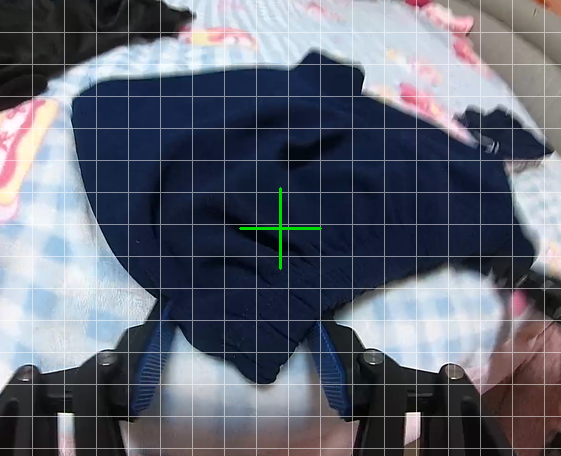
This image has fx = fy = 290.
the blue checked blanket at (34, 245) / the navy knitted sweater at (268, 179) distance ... 0.119m
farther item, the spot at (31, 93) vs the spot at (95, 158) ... the spot at (31, 93)
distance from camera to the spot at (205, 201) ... 0.124m
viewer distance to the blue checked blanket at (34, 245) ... 0.098m
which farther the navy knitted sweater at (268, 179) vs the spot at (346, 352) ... the navy knitted sweater at (268, 179)
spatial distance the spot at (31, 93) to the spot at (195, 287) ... 0.216m
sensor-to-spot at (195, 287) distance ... 0.113m
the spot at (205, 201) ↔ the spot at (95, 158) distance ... 0.071m
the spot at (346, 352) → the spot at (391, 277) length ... 0.078m
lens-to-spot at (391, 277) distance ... 0.153m
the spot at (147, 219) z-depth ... 0.117m
